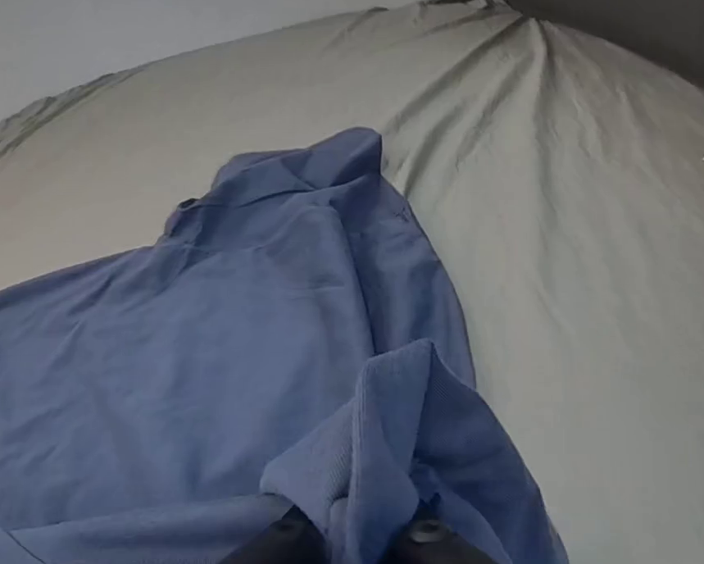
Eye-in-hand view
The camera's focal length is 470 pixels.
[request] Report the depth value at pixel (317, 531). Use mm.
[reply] I'd estimate 88 mm.
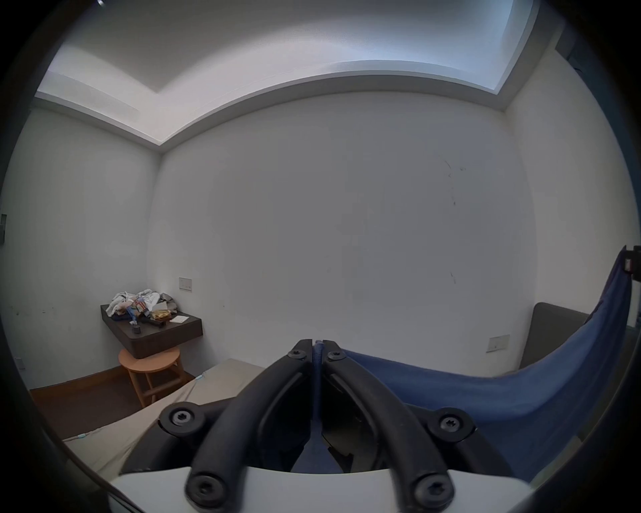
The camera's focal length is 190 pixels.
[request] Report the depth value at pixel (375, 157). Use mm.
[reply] I'd estimate 939 mm.
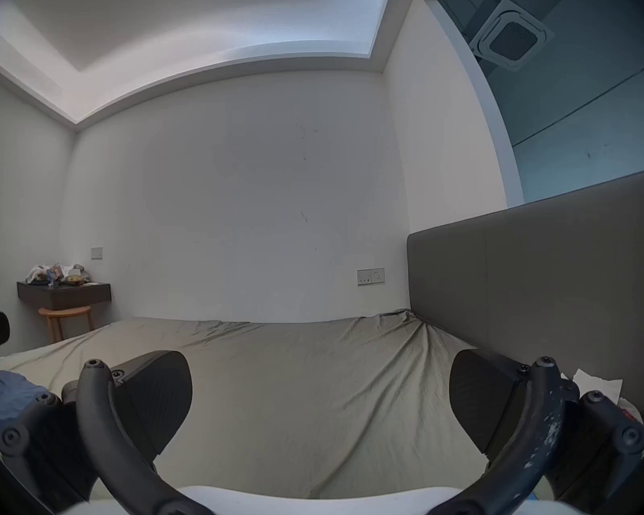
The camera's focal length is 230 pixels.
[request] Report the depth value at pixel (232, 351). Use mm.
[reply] I'd estimate 923 mm.
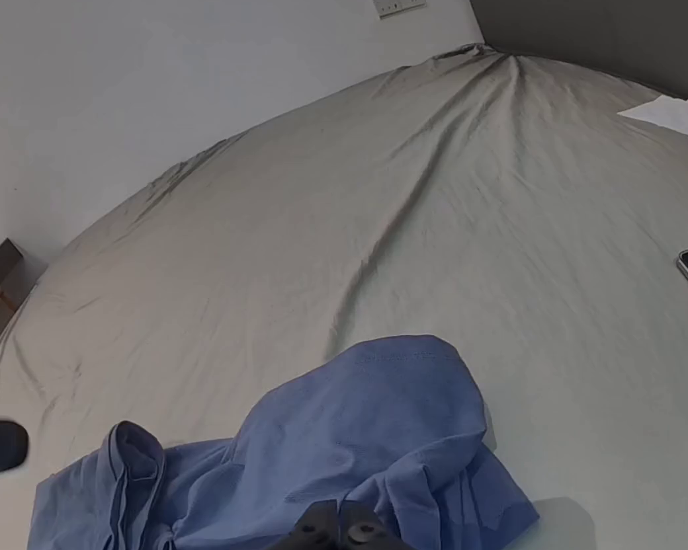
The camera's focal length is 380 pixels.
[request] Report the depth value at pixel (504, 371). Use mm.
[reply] I'd estimate 234 mm.
